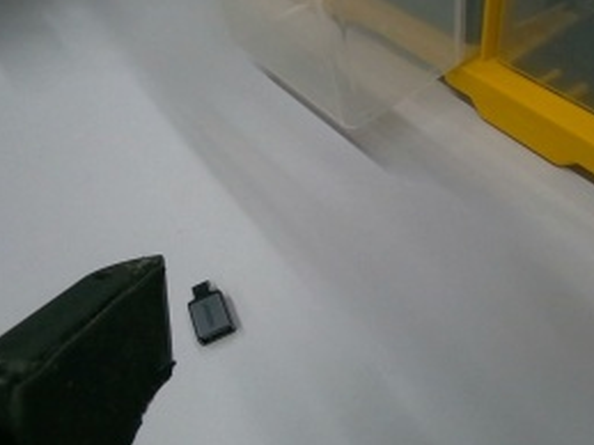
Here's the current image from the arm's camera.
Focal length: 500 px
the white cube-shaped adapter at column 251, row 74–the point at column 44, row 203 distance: not in frame
